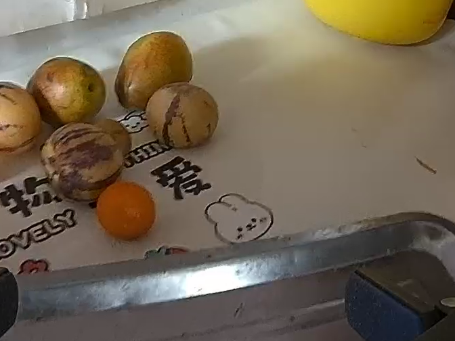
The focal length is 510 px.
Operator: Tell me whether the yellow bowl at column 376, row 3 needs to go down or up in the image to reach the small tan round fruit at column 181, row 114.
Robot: down
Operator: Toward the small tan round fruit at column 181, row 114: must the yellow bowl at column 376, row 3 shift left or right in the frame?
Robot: left
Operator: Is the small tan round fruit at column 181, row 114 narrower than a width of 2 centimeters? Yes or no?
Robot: no
